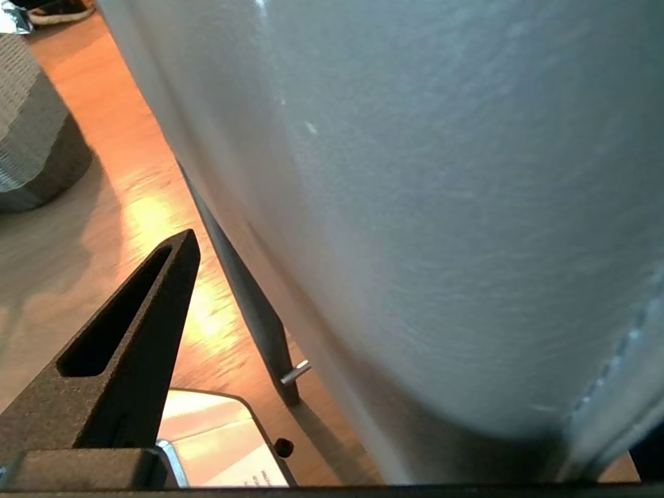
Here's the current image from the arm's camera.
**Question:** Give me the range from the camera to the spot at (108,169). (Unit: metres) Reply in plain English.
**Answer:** 1.31 metres, roughly.

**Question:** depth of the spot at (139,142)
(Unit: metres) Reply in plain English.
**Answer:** That's 1.37 metres.

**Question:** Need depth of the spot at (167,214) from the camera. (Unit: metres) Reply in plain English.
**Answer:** 1.14 metres.

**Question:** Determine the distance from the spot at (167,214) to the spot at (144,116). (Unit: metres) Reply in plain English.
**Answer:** Roughly 0.52 metres in a straight line.

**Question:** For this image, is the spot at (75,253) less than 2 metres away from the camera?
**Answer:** yes

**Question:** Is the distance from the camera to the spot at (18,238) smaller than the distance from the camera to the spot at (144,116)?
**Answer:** yes

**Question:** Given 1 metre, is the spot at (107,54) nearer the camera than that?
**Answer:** no

